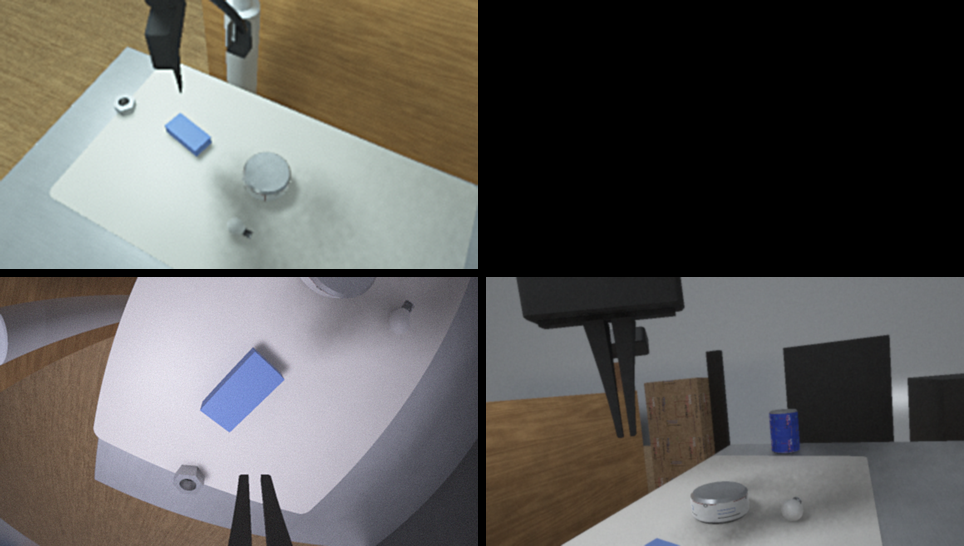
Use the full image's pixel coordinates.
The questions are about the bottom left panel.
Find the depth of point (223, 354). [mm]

235 mm

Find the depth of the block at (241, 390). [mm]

230 mm

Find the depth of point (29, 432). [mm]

1246 mm

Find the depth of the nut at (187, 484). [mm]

311 mm

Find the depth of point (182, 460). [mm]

300 mm

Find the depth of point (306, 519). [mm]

383 mm

